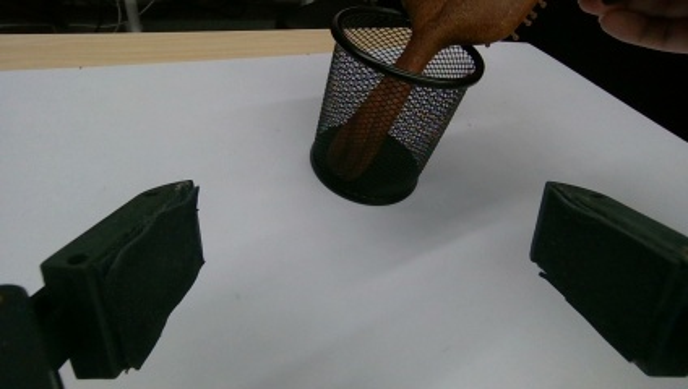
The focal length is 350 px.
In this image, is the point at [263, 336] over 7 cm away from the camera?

Yes

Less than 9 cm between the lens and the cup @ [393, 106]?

No

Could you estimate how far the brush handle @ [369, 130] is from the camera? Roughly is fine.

20 cm

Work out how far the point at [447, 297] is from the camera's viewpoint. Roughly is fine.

21 cm

